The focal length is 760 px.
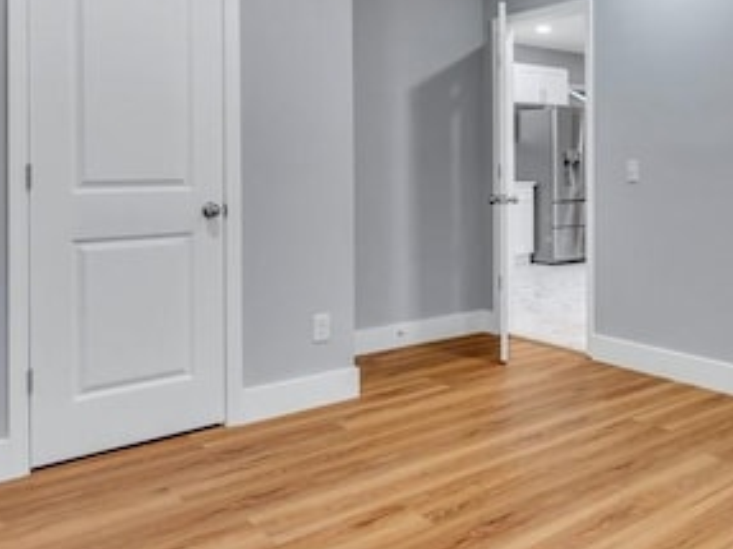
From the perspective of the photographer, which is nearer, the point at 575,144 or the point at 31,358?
the point at 31,358

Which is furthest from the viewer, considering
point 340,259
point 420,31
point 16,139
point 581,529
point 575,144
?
point 575,144

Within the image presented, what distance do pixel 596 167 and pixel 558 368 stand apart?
119 cm

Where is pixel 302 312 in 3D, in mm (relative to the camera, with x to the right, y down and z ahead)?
(-273, 167, 3824)

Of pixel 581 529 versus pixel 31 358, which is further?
pixel 31 358

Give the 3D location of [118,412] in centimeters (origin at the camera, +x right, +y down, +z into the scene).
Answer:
(-96, 53, 348)

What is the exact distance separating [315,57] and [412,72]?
4.12 ft

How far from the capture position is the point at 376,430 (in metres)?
3.51

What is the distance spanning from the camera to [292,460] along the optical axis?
3242 millimetres

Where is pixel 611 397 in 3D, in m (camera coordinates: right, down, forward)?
(1.23, 0.61, 3.72)

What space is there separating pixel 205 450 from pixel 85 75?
1592 millimetres

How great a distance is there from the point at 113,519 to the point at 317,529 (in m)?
0.71

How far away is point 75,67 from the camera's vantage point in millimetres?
3230

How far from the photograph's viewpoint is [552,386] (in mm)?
3948

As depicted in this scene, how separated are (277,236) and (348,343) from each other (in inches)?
26.1

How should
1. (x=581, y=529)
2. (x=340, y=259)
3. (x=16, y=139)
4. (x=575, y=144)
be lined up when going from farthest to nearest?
(x=575, y=144) → (x=340, y=259) → (x=16, y=139) → (x=581, y=529)

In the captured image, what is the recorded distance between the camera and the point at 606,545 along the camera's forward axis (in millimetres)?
2321

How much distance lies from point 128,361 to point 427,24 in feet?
8.95

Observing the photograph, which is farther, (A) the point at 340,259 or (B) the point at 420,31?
(B) the point at 420,31

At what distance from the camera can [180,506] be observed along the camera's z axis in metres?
2.92

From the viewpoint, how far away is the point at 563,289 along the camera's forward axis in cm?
677

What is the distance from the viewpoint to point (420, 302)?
16.6 ft

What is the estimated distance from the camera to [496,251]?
485cm
